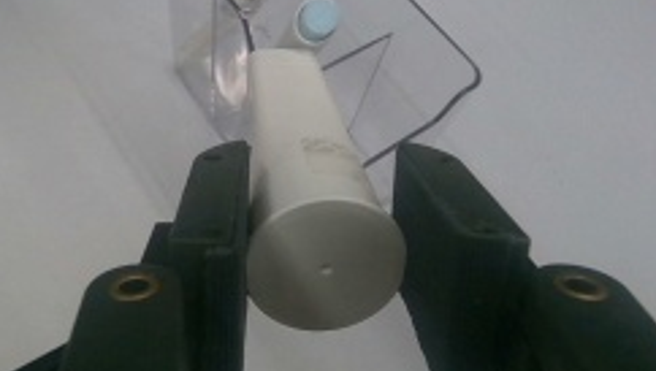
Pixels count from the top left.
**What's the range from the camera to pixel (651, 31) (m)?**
Pixel (651, 31) sits about 0.392 m away.

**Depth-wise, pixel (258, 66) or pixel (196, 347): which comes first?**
Pixel (196, 347), I think.

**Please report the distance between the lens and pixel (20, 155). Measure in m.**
Around 0.269 m.

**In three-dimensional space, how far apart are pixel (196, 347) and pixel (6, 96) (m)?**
~0.262 m

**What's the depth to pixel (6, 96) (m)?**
That's 0.280 m.

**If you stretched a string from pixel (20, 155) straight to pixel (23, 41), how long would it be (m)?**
About 0.070 m apart.

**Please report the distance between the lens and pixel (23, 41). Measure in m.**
Pixel (23, 41) sits about 0.295 m away.

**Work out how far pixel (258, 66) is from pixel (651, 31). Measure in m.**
approx 0.326 m

